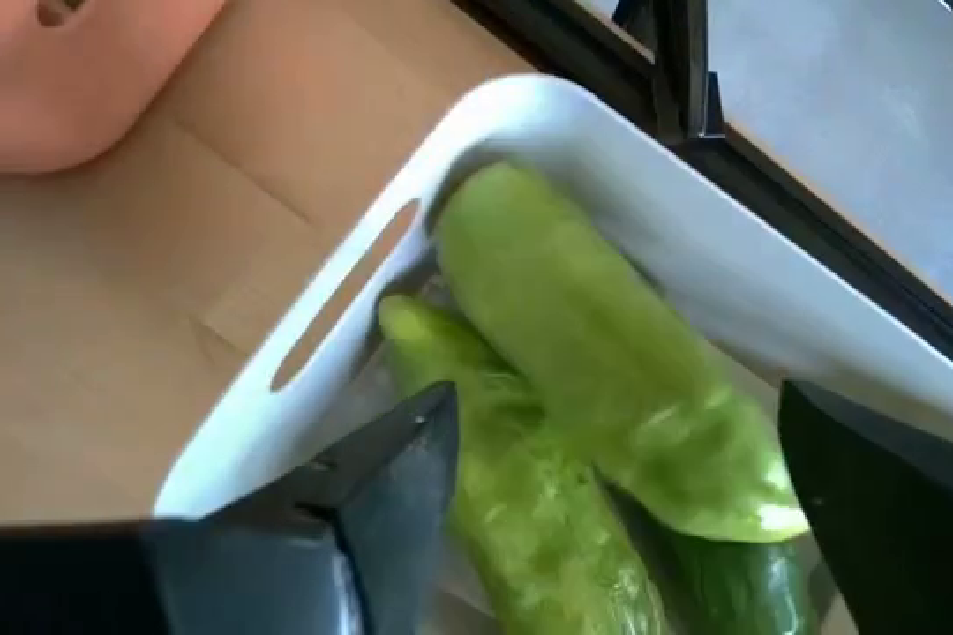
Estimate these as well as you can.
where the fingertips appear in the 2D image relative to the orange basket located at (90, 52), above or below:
below
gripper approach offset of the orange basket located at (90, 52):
0.070m
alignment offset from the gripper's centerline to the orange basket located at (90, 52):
left: 0.136m; up: 0.068m
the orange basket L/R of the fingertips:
left
